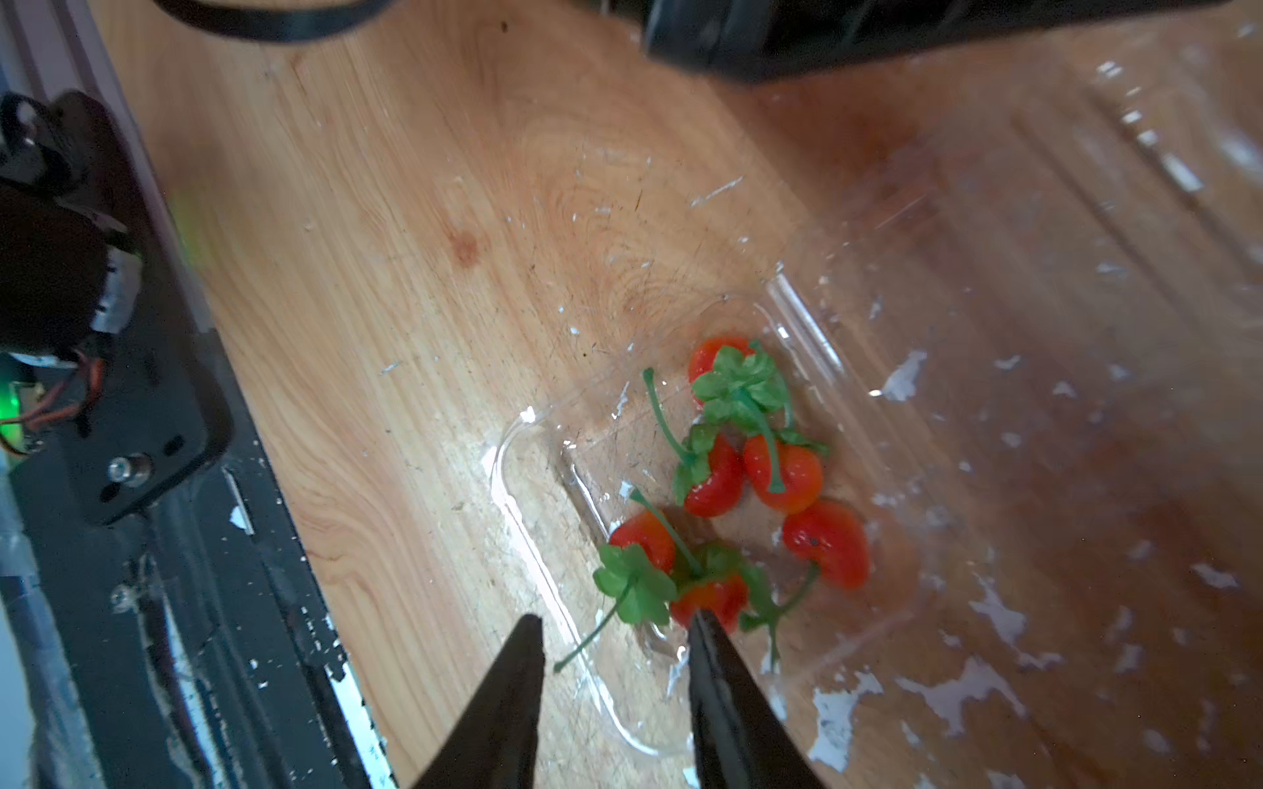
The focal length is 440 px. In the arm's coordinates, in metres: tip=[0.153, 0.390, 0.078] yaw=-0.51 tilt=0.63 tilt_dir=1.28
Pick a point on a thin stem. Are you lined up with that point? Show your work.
Thin stem: pixel (638, 497)
Spot straight below the gripper: (644, 586)
Error right in the image ~ -0.004 m
Error up in the image ~ 0.024 m
Image right, in the arm's axes = (cos(yaw), sin(yaw)) = (cos(-0.51), sin(-0.51)) = (0.873, -0.488)
Image up, in the arm's axes = (-sin(yaw), cos(yaw)) = (0.488, 0.873)
Move = error right * image right + error up * image up = -0.004 * (0.873, -0.488) + 0.024 * (0.488, 0.873) = (0.008, 0.023) m
New position = tip + move = (0.153, 0.390) + (0.008, 0.023) = (0.161, 0.413) m
Distance to move = sqrt(0.008**2 + 0.023**2) = 0.024 m
Lined up (within 0.02 m)? 0.024 >= 0.02, so no
